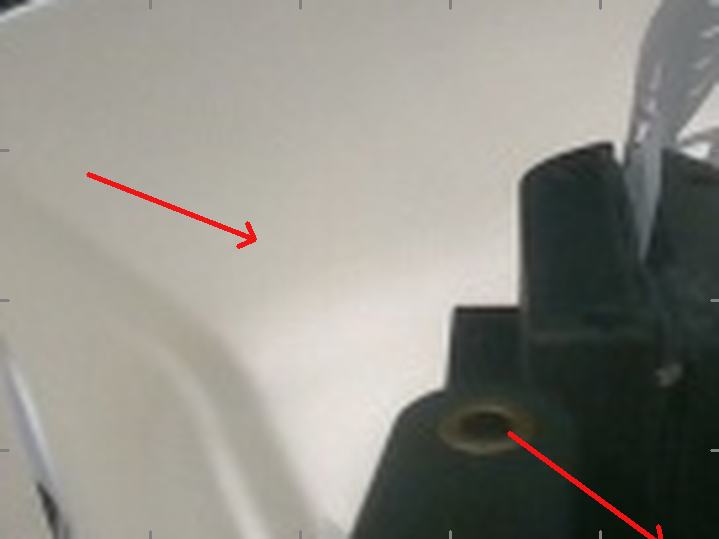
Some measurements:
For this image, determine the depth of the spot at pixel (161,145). Roughly 30.4 cm.
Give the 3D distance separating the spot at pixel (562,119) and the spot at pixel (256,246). Roughly 10.5 cm in a straight line.
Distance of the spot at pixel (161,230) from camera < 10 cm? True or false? False
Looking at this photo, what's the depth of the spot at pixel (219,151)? Around 31.5 cm.
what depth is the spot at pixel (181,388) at It's about 36.0 cm away.
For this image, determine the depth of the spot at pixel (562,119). Roughly 36.5 cm from the viewpoint.
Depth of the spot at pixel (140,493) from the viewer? Approximately 32.1 cm.
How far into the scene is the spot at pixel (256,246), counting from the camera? It's 34.7 cm away.
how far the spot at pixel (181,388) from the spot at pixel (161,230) They're about 5.8 cm apart.
